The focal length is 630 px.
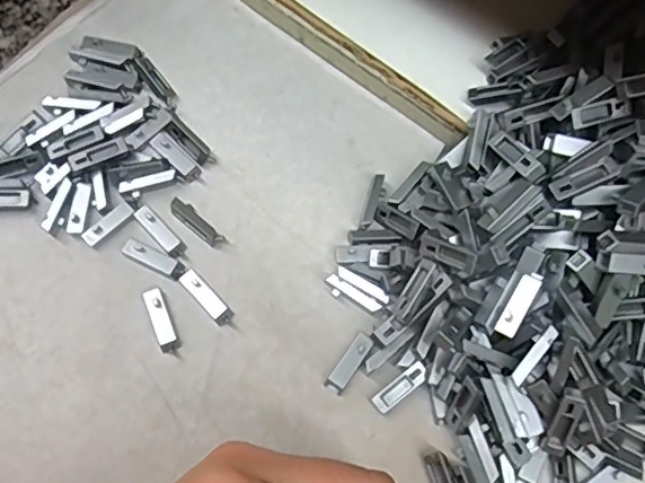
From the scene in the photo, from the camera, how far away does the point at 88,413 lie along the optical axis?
9.36 inches

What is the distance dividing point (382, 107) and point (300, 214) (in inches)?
2.49

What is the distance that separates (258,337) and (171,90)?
118mm

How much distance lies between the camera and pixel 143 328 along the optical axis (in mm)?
248

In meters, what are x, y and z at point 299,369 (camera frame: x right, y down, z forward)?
(-0.009, 0.050, 0.245)

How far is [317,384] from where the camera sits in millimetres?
243

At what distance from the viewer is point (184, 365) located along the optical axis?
24.6cm

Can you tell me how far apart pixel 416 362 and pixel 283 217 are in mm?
81

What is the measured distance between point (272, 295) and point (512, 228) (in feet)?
0.317

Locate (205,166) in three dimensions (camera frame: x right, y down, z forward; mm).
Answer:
(-50, -32, 271)

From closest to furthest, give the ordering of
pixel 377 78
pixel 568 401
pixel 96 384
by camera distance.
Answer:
pixel 568 401 → pixel 96 384 → pixel 377 78

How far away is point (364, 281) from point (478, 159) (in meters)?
0.066

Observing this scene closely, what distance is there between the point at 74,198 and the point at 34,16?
0.318ft

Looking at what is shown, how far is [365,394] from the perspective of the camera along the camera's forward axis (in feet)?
0.796

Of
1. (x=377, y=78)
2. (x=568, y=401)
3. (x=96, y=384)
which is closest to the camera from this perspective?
(x=568, y=401)

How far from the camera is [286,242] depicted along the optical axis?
0.262 meters

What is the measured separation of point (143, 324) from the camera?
0.248m

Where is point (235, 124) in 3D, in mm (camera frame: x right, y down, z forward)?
(-39, -52, 279)

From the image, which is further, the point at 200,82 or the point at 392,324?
the point at 200,82

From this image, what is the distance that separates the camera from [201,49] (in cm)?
29.1

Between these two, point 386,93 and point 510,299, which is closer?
point 510,299

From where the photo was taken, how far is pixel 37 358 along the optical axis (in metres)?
0.245

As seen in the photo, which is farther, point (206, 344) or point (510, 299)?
point (206, 344)
